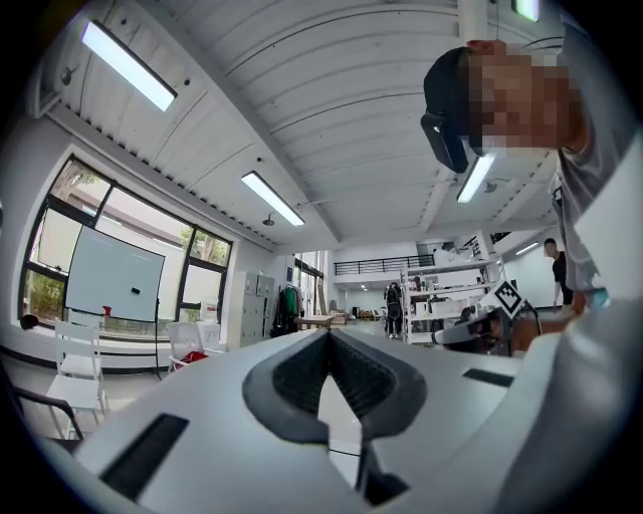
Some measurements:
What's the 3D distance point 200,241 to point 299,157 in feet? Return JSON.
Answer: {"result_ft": 7.0}
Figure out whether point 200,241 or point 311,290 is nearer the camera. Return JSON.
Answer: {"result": "point 200,241"}
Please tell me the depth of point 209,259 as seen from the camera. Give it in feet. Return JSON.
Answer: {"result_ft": 7.7}
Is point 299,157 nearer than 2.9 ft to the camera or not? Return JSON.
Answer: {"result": false}
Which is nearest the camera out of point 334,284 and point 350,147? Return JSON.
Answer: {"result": "point 350,147"}
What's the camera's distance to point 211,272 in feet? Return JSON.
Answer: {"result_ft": 7.9}
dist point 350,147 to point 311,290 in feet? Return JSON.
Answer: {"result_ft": 9.6}
